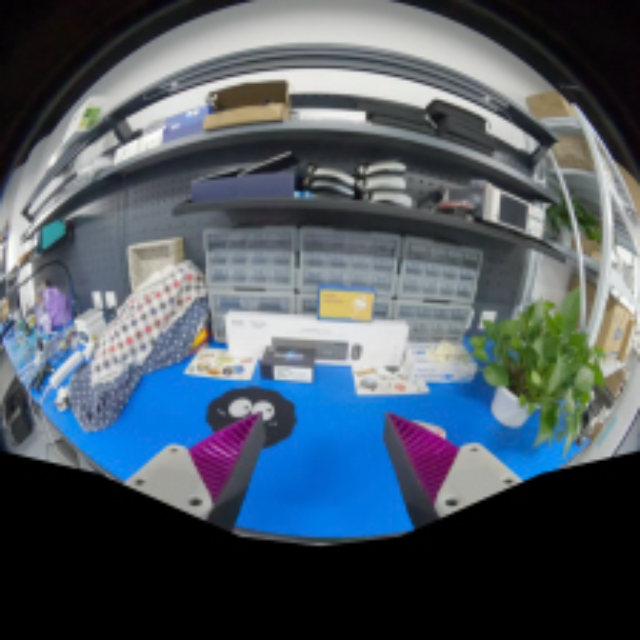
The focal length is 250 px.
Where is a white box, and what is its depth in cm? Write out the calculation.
Location: (384, 344)
Edge pixels: (226, 334), (405, 345)
Size in pixels = sqrt((405 - 226)**2 + (345 - 334)**2) = 179 px
Physical size ~ 54.3 cm
Distance from the camera = focal length * physical size / size in pixels = 250 * 54.3 / 179 = 75.8 cm
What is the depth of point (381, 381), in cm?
68.1
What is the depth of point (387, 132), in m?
0.49
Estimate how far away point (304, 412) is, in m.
0.56
